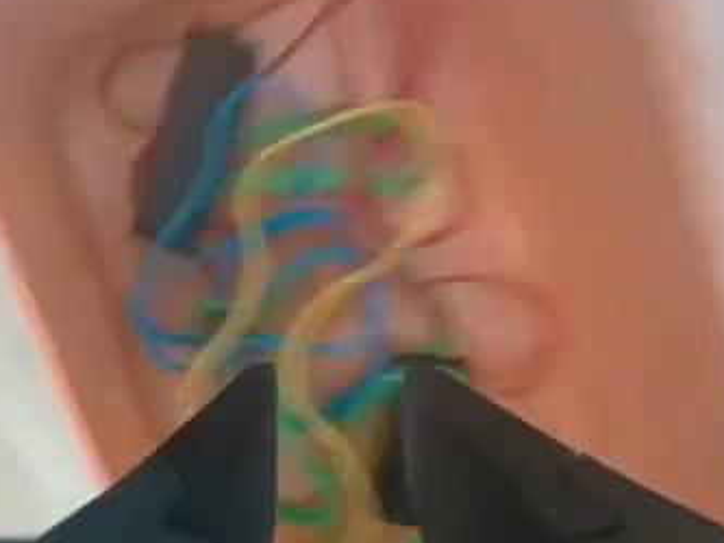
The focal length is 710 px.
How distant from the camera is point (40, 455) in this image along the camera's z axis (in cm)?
20.3

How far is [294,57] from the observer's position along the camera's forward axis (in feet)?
0.650

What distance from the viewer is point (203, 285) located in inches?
7.61

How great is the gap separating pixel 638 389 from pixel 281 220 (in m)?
0.113

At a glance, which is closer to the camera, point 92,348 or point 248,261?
point 92,348

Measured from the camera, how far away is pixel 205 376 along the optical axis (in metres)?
0.197

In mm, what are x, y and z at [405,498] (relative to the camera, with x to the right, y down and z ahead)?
(12, 67, 209)

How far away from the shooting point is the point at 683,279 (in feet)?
0.720

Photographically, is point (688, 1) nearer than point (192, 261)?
No

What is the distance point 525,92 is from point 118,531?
0.181 meters

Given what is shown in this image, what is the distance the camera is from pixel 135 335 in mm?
189

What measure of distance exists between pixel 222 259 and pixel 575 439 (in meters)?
0.118

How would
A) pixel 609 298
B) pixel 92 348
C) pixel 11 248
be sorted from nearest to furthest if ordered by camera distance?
pixel 11 248 < pixel 92 348 < pixel 609 298

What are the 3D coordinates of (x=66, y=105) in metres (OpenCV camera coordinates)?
(-0.080, -0.045, 0.183)

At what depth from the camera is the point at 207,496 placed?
6.5 centimetres

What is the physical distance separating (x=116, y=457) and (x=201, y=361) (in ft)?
0.128

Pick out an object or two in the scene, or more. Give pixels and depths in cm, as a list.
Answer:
- bin (544, 183): 21.0 cm

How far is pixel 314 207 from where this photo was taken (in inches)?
7.86
